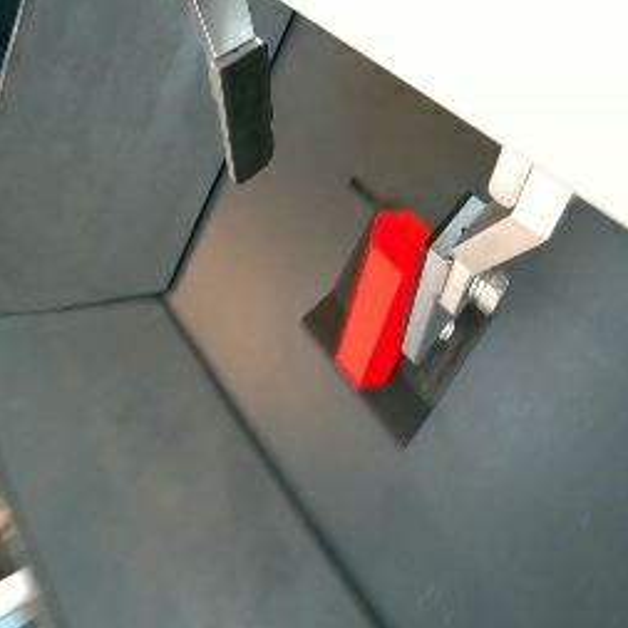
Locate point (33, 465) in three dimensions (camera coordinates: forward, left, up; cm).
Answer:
(37.3, 27.6, -11.2)

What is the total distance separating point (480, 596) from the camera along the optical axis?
12.30 inches

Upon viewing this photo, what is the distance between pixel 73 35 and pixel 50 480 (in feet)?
1.061

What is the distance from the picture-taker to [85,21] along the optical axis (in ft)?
1.190

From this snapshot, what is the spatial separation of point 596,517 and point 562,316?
110 mm

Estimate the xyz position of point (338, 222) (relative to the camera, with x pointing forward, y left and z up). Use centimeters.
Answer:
(37.0, -2.3, 6.6)

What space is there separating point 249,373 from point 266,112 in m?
0.294

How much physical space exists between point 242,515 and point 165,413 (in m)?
0.117

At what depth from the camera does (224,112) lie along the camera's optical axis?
0.138m

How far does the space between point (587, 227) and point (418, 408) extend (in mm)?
160

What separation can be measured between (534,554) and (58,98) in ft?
1.731

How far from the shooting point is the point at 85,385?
41.3 cm

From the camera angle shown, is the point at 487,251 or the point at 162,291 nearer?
the point at 487,251

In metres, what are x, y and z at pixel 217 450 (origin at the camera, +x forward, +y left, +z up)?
(0.396, 0.100, -0.105)

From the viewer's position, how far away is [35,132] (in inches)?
15.27

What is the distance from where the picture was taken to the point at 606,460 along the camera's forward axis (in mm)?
276

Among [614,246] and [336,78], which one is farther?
[336,78]

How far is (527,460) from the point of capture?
298 mm

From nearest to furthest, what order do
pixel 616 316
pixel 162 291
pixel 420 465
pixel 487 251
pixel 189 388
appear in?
1. pixel 487 251
2. pixel 616 316
3. pixel 420 465
4. pixel 189 388
5. pixel 162 291

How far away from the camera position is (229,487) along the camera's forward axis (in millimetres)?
382

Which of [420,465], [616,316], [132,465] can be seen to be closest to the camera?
[616,316]

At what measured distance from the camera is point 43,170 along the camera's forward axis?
0.400 m

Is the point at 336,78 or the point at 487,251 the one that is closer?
the point at 487,251
